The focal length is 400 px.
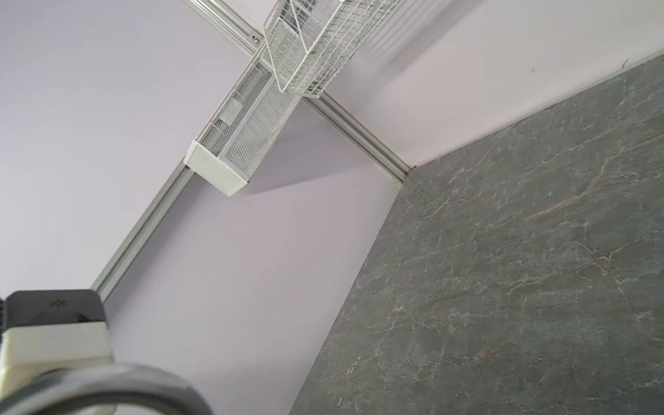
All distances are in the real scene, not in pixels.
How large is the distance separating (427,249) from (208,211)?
0.427 m

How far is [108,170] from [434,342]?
0.619 m

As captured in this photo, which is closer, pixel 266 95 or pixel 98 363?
pixel 98 363

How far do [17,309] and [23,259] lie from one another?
65.1 cm

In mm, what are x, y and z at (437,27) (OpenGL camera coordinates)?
(165, 255, -645)

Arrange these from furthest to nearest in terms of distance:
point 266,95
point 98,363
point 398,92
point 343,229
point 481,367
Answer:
point 343,229, point 398,92, point 266,95, point 481,367, point 98,363

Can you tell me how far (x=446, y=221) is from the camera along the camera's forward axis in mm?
640

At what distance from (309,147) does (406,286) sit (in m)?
0.400

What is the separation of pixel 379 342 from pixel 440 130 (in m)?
0.411

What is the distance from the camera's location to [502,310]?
42.4 cm

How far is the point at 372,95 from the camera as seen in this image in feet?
2.761

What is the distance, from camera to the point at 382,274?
2.388ft

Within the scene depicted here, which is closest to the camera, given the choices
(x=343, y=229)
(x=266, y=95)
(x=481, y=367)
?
(x=481, y=367)

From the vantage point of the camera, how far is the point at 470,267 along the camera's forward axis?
516 millimetres

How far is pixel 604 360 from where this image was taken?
0.299 m

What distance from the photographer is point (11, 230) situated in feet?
2.216

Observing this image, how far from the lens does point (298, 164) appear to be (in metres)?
0.889

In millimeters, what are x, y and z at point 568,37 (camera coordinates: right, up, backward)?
(310, 205, -535)

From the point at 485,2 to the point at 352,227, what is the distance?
0.472 metres

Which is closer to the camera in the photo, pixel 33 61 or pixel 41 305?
pixel 41 305

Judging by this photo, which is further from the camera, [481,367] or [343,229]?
[343,229]

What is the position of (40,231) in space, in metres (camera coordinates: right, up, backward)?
(-0.472, -0.041, -0.690)

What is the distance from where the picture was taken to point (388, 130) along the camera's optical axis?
35.18 inches
